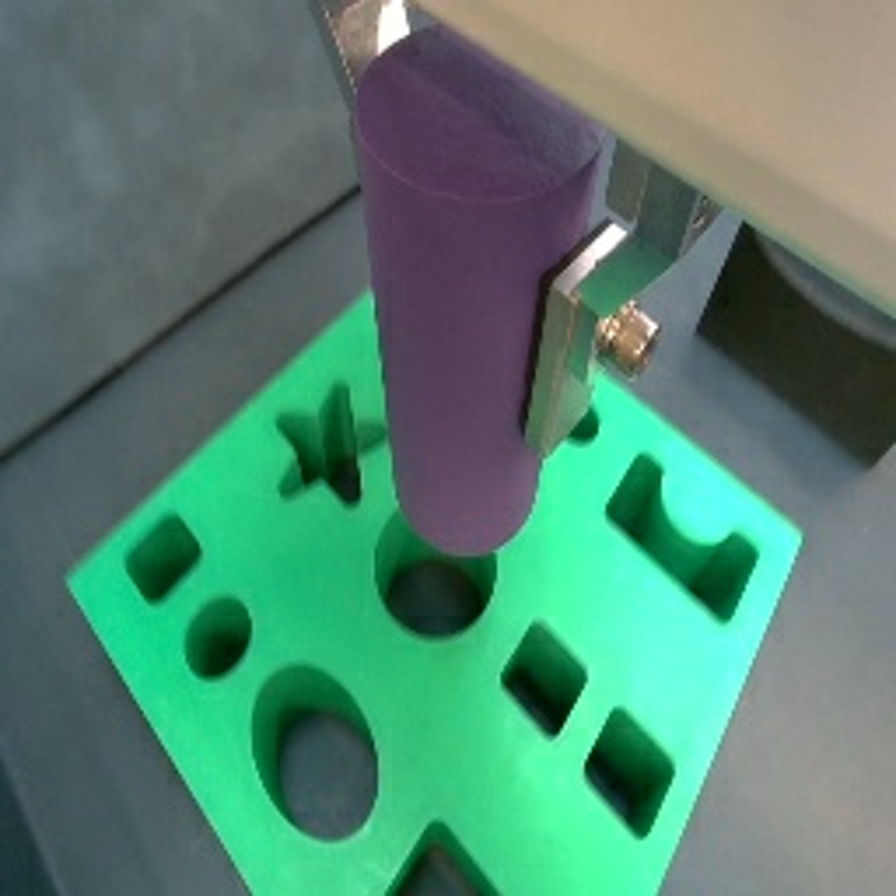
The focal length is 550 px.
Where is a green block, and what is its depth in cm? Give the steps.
Pixel: (568, 740)
Edges: (134, 514), (710, 751)
Apparent size = √((710 - 134)² + (751 - 514)²) = 623 px
Real size ≈ 24.9 cm
Depth = focal length · real size / apparent size = 550 · 24.9 / 623 = 22.0 cm
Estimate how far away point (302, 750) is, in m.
0.248
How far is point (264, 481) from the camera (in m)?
0.251
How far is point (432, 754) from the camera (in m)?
0.202
